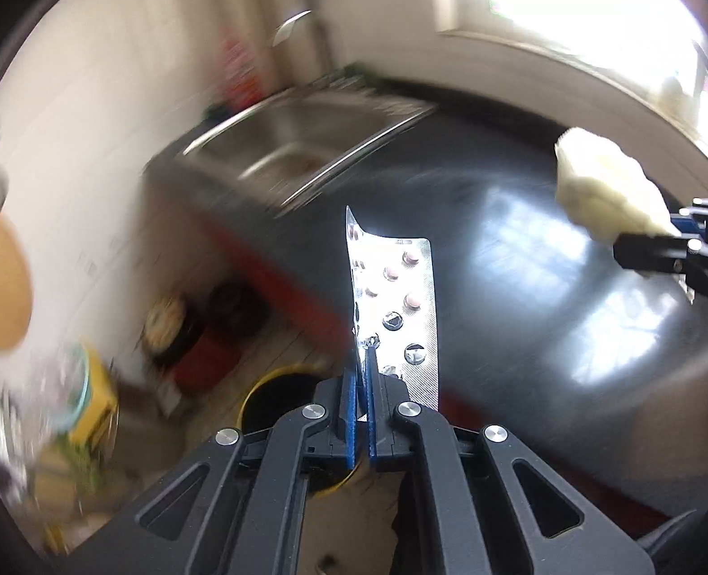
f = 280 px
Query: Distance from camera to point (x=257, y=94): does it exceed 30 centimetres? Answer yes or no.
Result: Yes
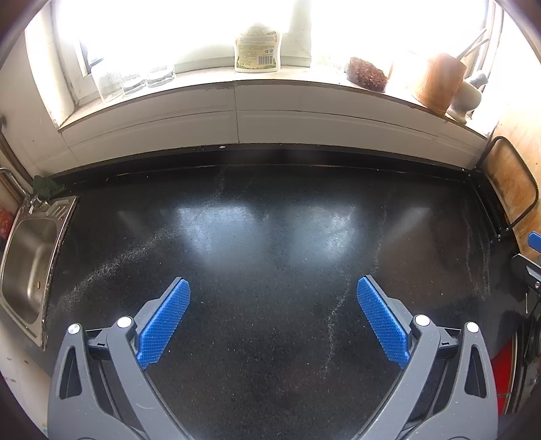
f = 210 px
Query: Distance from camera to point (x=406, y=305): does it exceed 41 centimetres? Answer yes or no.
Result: No
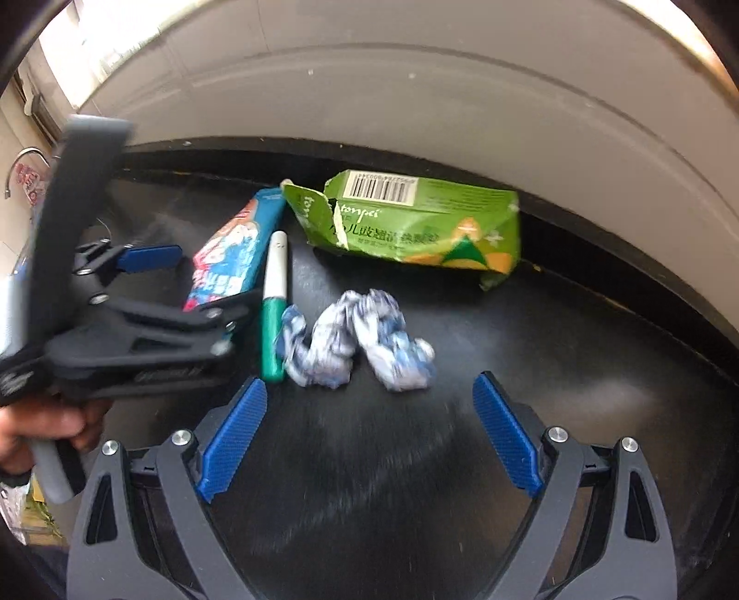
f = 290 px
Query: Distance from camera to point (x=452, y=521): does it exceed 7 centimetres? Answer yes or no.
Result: Yes
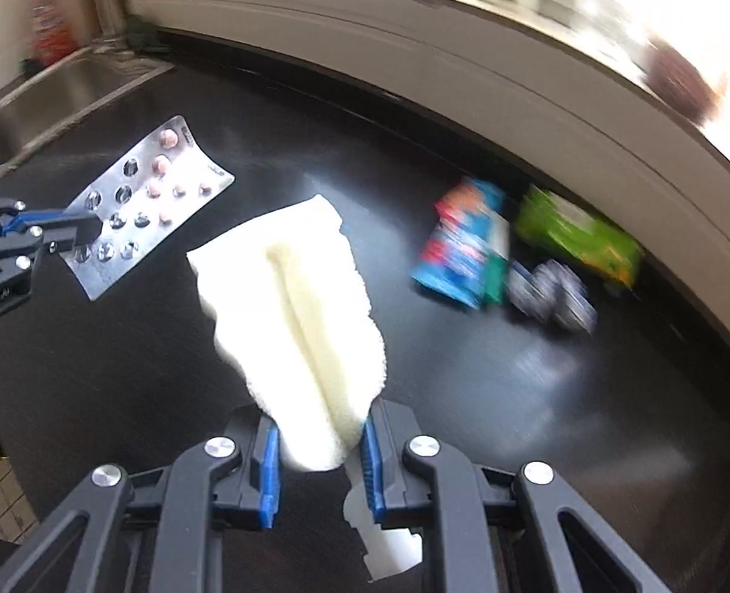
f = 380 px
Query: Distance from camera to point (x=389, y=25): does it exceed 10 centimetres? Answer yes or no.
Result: Yes
